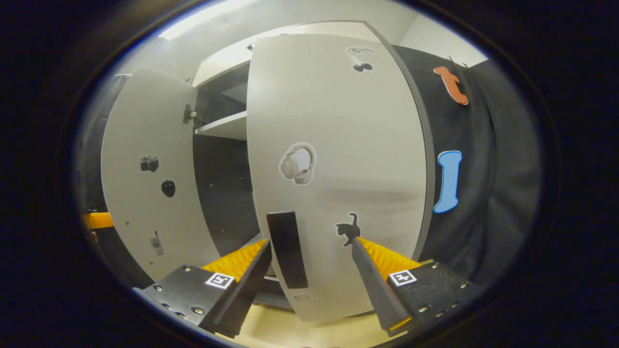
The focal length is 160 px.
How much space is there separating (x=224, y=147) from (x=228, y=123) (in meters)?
0.172

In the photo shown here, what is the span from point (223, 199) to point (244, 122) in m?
0.274

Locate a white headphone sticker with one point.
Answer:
(298, 163)

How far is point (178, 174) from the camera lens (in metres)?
0.259

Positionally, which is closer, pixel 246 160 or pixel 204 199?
pixel 204 199

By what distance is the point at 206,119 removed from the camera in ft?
1.133

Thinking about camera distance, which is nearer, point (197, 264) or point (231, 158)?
point (197, 264)

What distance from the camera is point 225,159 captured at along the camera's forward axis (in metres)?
0.450

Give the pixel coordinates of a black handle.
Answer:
(287, 249)

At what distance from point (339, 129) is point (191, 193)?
362 mm

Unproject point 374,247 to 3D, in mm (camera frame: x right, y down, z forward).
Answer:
(58, 72, 118)

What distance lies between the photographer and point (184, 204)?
0.268 m

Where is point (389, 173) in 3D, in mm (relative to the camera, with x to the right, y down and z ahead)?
(92, -5, 164)

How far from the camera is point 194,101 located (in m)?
0.284

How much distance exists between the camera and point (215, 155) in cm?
40.6

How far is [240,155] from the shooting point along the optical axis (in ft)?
1.743

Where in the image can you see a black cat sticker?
(348, 229)

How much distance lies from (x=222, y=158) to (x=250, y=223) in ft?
0.979

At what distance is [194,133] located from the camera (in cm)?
30.8

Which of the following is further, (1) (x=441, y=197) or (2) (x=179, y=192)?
(1) (x=441, y=197)
